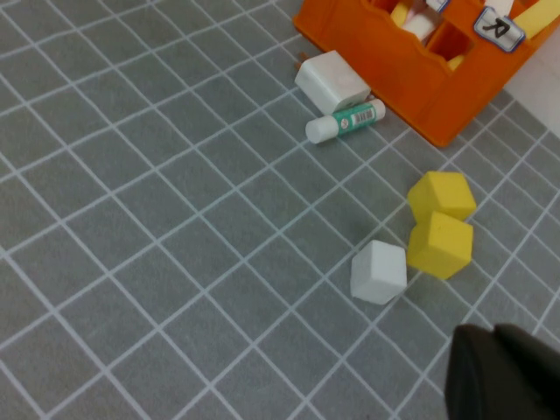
**Question:** distance camera the point at (x=317, y=202)
Reply in plain English.
**Answer:** The z-distance from the camera to the point at (x=317, y=202) is 0.422 m.

**Question:** Tell me the distance between the camera and the point at (x=73, y=27). Reply in plain English.
**Answer:** The scene depth at the point at (x=73, y=27) is 0.433 m.

**Question:** What distance is the point at (x=359, y=98) from the camera at? Reply in plain English.
**Answer:** The point at (x=359, y=98) sits 0.478 m from the camera.

**Question:** Work out how far the point at (x=93, y=57) is from the camera's viewpoint. Reply in plain English.
**Answer:** The distance between the lens and the point at (x=93, y=57) is 0.425 m.

**Question:** the point at (x=229, y=135) further than 0.21 m from cam
**Answer:** Yes.

